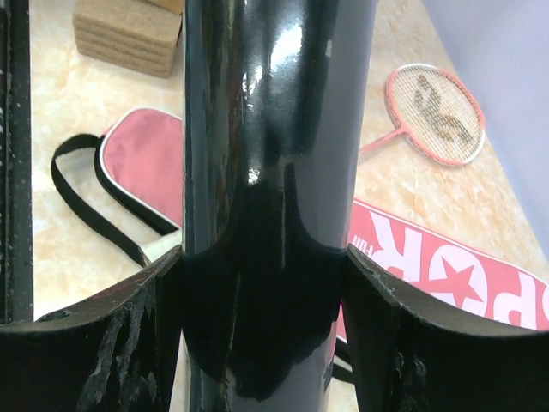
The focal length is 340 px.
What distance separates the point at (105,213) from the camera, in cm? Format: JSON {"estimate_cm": 30.8}
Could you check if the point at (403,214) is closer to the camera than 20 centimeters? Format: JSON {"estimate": false}
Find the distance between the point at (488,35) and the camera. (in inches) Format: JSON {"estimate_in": 24.4}
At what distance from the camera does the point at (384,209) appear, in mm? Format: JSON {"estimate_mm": 449}
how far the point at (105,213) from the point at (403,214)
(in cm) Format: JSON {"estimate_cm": 36.5}
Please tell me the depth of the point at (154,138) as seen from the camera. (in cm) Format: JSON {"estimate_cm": 33.9}
